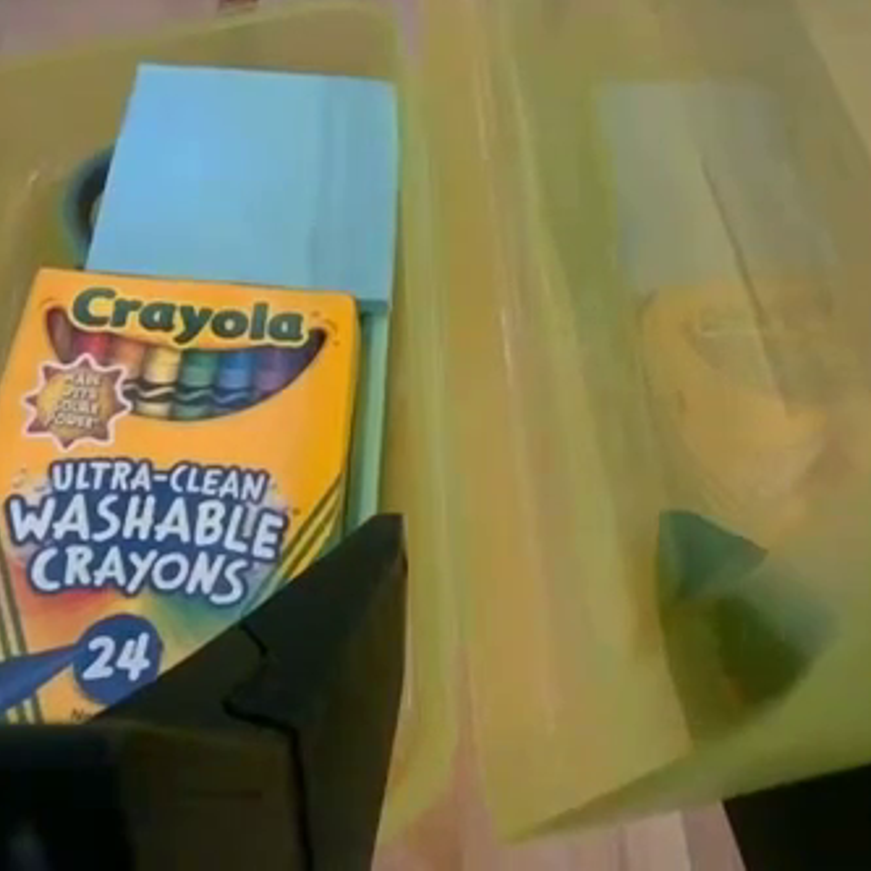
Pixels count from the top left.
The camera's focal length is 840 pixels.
Prompt: Should the end effector go left or right so it's aligned with the crayon box located at (150,490)?
A) right B) left
Response: B

Prompt: How much more forward travel do the fingers need to be level with the crayon box located at (150,490)?
A) 69 mm B) 47 mm
Response: B

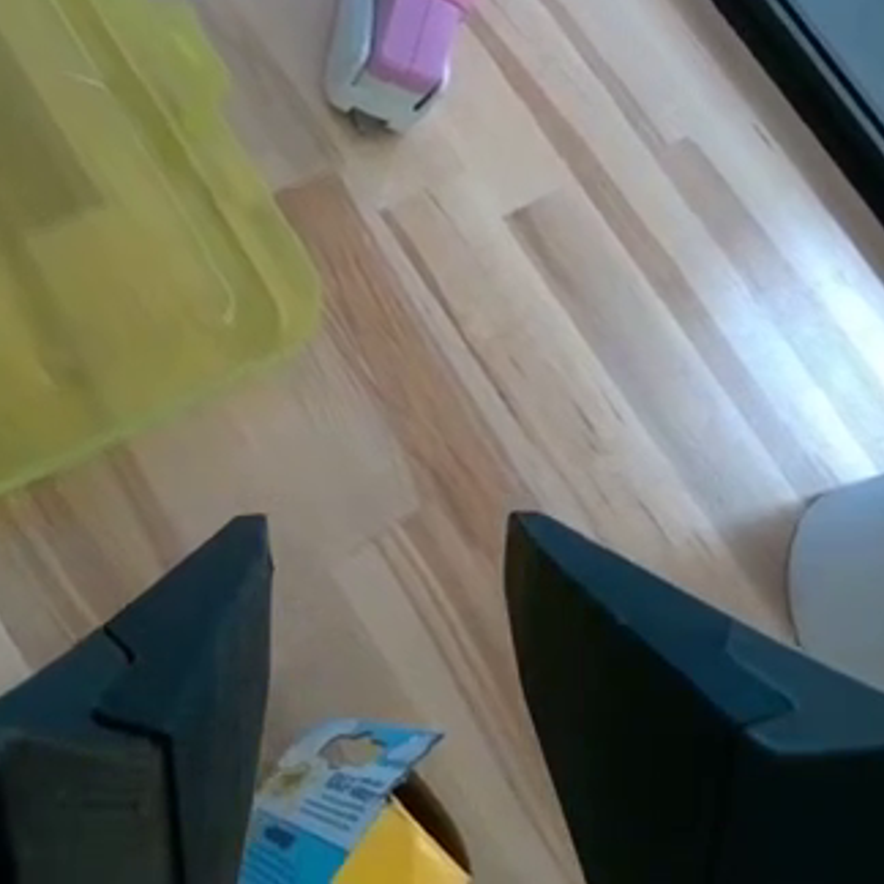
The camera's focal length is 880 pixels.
Prompt: How much more forward travel do the fingers need to be level with the small crayon box located at (339,800)?
A) 128 mm B) 87 mm C) 60 mm
Response: C

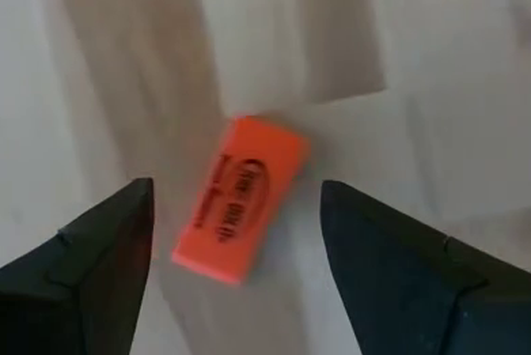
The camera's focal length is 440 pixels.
Prompt: How much more forward travel do the fingers need to be level with the orange eraser located at (241,200) (millimetres)?
Response: 9 mm.

